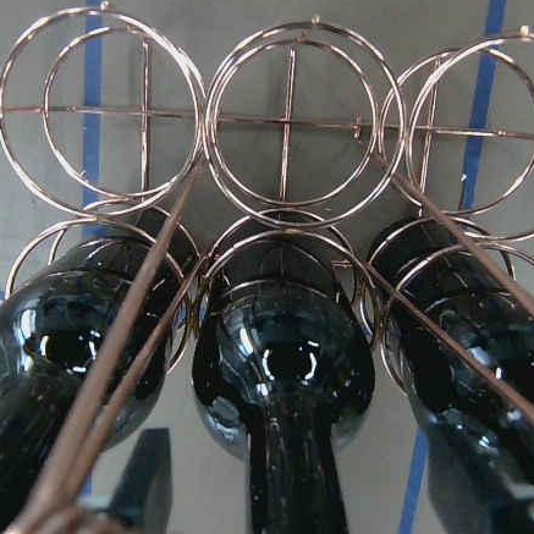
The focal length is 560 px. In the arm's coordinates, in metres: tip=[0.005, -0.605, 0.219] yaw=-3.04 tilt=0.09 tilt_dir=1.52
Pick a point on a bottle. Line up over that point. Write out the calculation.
Bottle: at (284, 375)
Going straight down, the gripper lands at: (298, 449)
Offset right in the image ≈ -0.003 m
Offset up in the image ≈ 0.009 m
Image right, in the arm's axes = (cos(yaw), sin(yaw)) = (cos(-3.04), sin(-3.04)) = (-0.995, -0.101)
Image up, in the arm's axes = (-sin(yaw), cos(yaw)) = (0.101, -0.995)
Move = offset right · image right + offset up · image up = -0.003 · (-0.995, -0.101) + 0.009 · (0.101, -0.995) = (0.004, -0.009) m
New position = tip + move = (0.005, -0.605) + (0.004, -0.009) = (0.009, -0.614) m
Length of the move = √(0.004² + (-0.009)²) = 0.010 m
Lined up already (within 0.02 m)? 0.010 < 0.02, so yes
